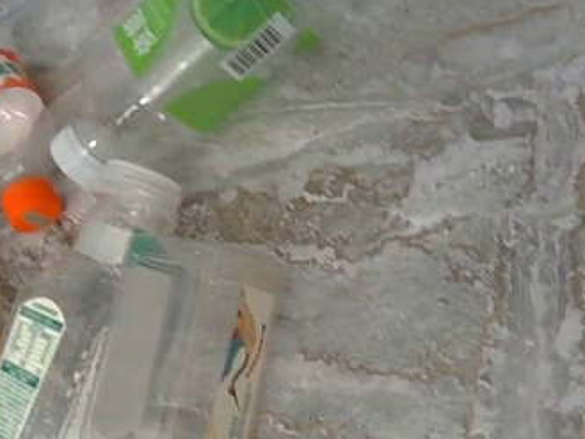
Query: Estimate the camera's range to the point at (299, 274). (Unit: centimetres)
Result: 31.1 cm
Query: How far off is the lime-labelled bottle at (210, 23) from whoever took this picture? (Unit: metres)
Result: 0.301 m
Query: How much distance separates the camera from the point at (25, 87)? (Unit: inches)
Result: 15.4 in
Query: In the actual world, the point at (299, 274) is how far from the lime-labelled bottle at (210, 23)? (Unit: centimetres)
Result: 11.6 cm
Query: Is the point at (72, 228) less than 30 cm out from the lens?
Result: No
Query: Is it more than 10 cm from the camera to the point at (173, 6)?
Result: Yes
